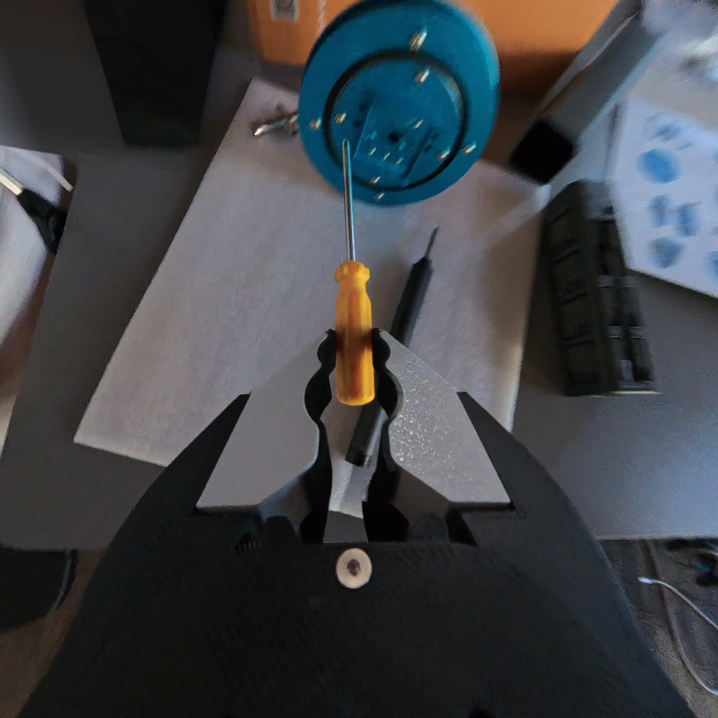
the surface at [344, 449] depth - 20.6 cm.
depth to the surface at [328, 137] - 19.8 cm.
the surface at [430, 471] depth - 7.1 cm.
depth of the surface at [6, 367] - 20.7 cm.
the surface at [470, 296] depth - 24.5 cm.
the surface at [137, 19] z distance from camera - 23.6 cm.
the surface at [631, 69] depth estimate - 26.6 cm.
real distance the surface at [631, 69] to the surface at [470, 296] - 25.4 cm.
